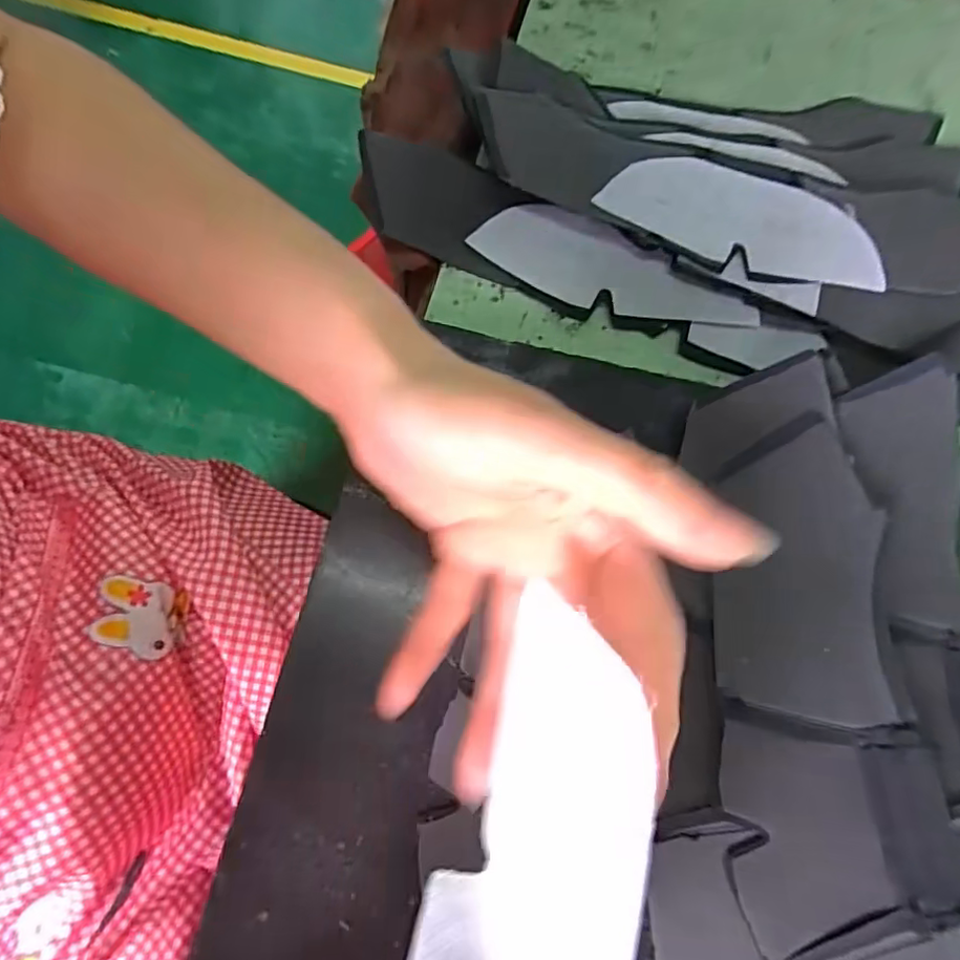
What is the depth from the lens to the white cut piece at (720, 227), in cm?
34.9
